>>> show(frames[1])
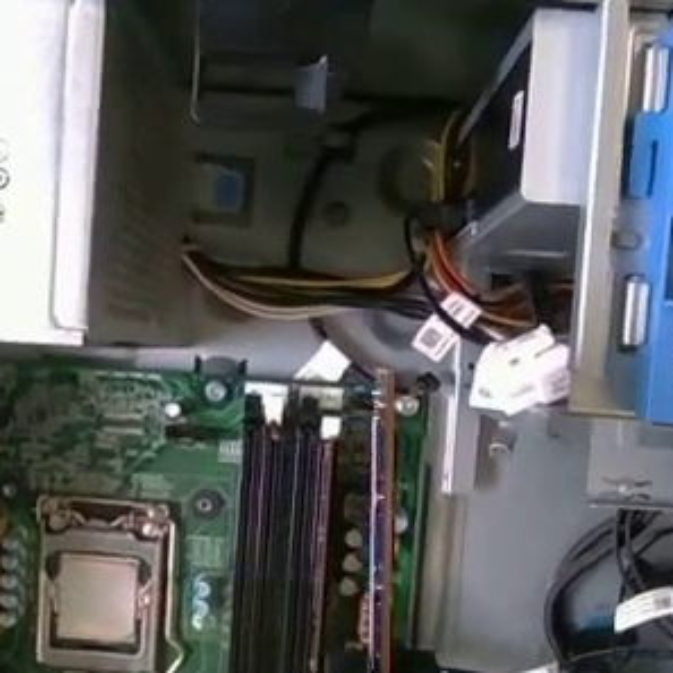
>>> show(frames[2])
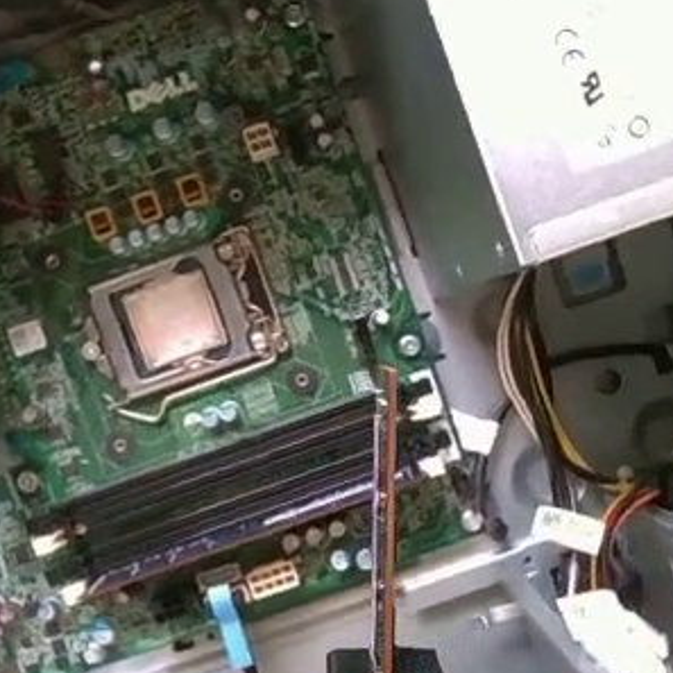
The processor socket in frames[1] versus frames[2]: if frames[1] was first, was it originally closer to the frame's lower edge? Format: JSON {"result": "yes"}
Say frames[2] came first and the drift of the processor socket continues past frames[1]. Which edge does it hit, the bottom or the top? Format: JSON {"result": "the bottom"}
